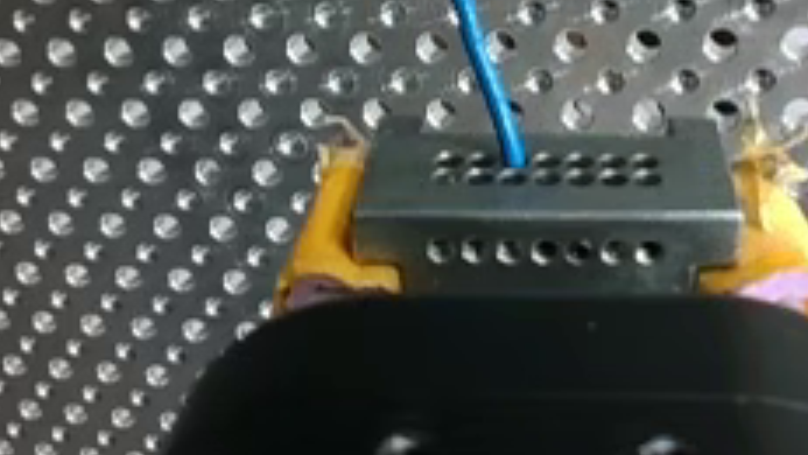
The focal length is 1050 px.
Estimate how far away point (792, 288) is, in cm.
11.6
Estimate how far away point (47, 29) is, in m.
0.320
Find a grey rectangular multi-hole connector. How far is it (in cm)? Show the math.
Pixel: (610, 218)
Endpoints: (358, 206), (736, 206)
Apparent size = 736 - 358 = 378 px
True size ≈ 4.2 cm
Distance = focal length * true size / apparent size = 1050 * 4.2 / 378 = 11.7 cm
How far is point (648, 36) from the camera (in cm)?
28.0
